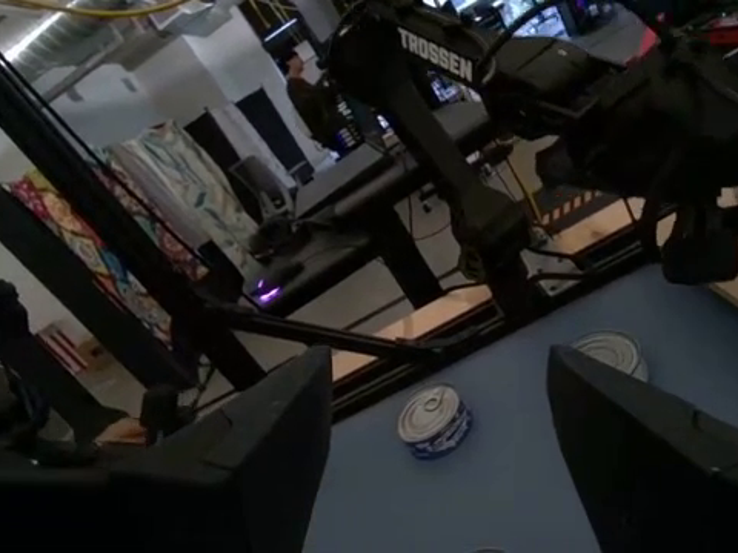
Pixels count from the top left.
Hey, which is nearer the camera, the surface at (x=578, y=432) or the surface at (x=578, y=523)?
The surface at (x=578, y=432) is in front.
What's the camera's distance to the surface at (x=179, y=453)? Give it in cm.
That's 6.2 cm.
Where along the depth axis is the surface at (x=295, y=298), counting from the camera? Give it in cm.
Estimated at 114.7 cm.
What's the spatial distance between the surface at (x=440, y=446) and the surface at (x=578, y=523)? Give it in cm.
~16.5 cm
